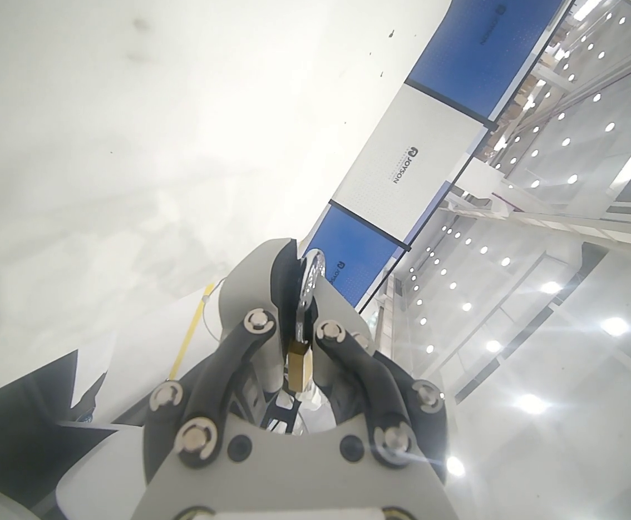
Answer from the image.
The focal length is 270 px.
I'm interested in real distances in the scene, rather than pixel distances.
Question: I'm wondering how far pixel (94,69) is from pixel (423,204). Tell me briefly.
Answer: Around 2.98 m, point to point.

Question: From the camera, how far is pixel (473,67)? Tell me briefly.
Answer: Depth: 2.41 m.

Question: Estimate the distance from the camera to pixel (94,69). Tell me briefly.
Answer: Around 0.10 m.

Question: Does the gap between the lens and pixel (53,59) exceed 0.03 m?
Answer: yep

